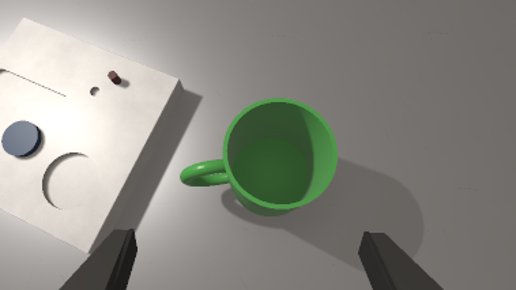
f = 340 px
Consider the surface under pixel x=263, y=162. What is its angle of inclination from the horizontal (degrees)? 0
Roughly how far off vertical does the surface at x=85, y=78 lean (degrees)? 90
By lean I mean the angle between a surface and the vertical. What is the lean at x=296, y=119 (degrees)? 0
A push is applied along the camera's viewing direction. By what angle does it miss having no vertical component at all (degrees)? 75
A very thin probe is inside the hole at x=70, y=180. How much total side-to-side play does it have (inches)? 2
